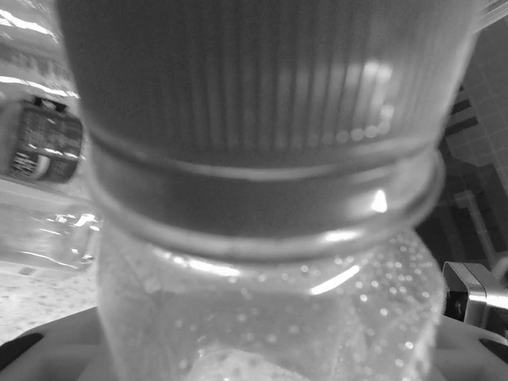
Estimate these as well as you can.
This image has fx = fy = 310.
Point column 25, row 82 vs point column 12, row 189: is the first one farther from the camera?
yes
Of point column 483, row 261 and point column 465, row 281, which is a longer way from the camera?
The more distant is point column 483, row 261.
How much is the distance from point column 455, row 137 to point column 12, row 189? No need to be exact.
Best guess: 78 cm.
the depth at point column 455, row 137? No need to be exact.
Its depth is about 67 cm.
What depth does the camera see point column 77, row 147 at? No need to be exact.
Somewhere near 26 cm.
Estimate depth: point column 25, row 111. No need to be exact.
I'd say 24 cm.
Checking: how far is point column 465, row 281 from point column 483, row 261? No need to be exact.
Close to 55 cm.
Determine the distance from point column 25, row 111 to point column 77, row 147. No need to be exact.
Around 5 cm, point to point.
